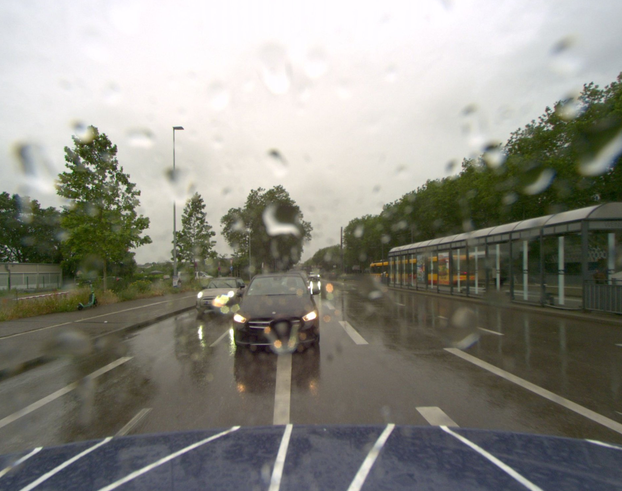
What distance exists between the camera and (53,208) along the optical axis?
5585 cm

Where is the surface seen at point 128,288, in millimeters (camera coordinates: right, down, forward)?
(-10562, 2454, 16441)

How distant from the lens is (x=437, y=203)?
165 ft

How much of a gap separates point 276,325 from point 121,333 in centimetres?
525

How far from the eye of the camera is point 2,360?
16.9 ft

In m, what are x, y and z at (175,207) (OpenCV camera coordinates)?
(-9.99, -2.76, 21.70)

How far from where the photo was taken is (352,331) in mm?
8068

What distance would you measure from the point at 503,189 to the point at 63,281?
65322mm

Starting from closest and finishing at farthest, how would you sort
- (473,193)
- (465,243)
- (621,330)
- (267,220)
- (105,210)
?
1. (621,330)
2. (465,243)
3. (105,210)
4. (473,193)
5. (267,220)

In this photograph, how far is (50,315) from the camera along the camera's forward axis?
10137 mm

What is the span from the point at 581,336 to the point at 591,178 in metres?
27.3

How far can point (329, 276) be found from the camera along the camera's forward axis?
204 feet

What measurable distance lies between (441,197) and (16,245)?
7695cm

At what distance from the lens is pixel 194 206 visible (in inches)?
1056

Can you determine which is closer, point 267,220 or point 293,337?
point 293,337

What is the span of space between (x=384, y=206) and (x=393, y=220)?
377cm

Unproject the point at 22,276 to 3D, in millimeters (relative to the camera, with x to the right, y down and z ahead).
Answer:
(-42458, 4519, 40938)

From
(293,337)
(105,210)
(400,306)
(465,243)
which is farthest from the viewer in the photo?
(105,210)

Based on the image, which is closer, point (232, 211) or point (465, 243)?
point (465, 243)

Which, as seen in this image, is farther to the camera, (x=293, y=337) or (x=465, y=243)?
(x=465, y=243)

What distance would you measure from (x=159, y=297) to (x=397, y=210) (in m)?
54.2

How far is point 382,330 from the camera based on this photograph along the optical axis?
811cm

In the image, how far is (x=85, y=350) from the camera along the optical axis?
6255mm
